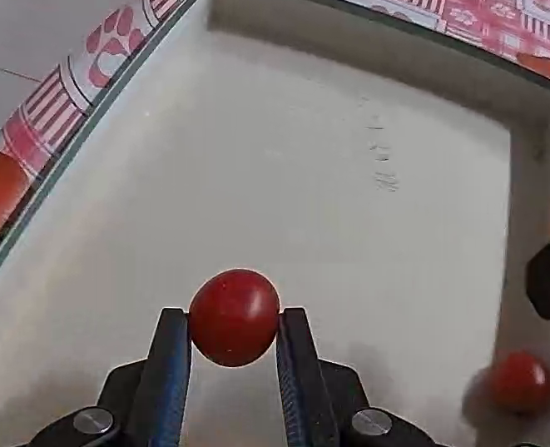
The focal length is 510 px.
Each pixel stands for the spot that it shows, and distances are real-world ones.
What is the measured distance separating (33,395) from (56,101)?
0.127 meters

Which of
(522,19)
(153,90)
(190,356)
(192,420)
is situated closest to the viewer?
(190,356)

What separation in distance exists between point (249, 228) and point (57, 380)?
0.320ft

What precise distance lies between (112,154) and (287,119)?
85 millimetres

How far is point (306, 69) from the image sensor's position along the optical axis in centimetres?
26.4

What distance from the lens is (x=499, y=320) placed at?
0.658ft

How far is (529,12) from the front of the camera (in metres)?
0.336

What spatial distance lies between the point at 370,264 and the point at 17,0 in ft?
4.361

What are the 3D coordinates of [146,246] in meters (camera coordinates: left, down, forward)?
(0.052, 0.010, 0.203)

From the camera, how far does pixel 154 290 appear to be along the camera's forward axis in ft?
0.636

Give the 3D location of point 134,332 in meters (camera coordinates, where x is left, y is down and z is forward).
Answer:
(0.052, 0.041, 0.184)

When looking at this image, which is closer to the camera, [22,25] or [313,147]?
[313,147]

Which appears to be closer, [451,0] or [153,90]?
[153,90]

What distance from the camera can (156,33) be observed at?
221 millimetres

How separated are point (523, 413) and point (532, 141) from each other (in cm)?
15.2

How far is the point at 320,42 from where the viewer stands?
0.881 ft

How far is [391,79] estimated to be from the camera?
267 mm

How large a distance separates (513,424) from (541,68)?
0.762 feet

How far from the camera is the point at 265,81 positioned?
25.7cm

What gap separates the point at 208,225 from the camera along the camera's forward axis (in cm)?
21.1

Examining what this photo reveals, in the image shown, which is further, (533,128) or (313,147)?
(533,128)

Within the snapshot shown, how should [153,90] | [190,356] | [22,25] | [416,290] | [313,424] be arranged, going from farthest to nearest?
[22,25], [153,90], [416,290], [190,356], [313,424]

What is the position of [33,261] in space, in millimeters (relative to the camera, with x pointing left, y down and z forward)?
(91, 15, 179)
